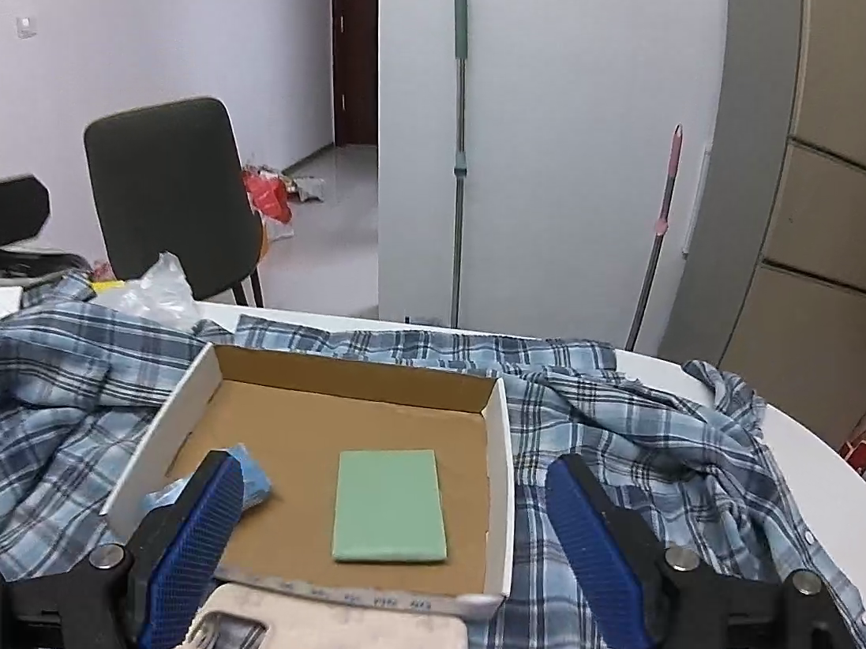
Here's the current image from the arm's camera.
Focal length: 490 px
the green sponge width: 6.9cm
Distance (the cardboard box at x=297, y=410, the plaid cloth at x=16, y=431): 24.5cm
